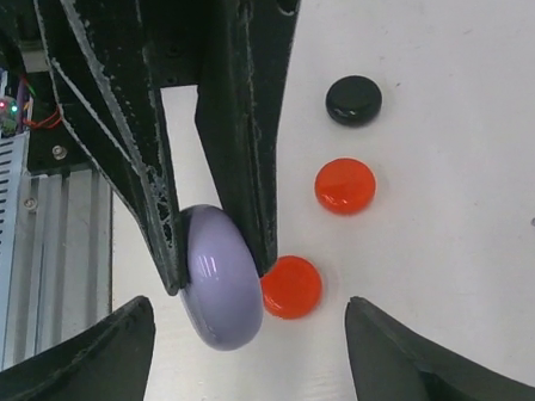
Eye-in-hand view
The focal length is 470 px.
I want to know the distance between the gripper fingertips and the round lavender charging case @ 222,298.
My estimate: 1.8 cm.

